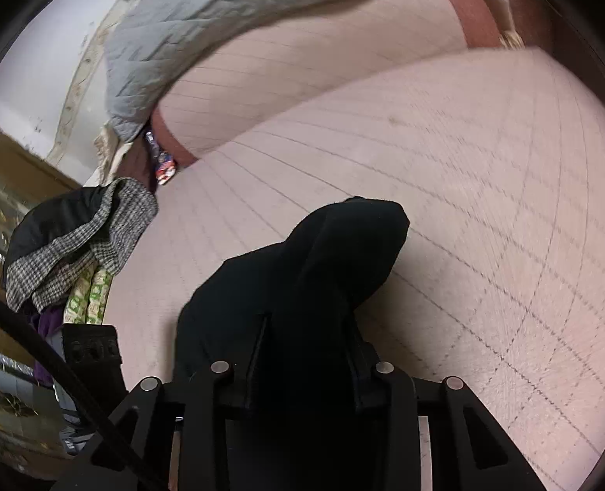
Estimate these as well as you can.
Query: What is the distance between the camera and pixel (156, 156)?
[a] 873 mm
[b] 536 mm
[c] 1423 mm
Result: [b]
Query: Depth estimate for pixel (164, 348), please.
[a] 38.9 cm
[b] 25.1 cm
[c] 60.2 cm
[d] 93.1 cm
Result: [b]
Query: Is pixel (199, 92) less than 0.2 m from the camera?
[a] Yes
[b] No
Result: [b]
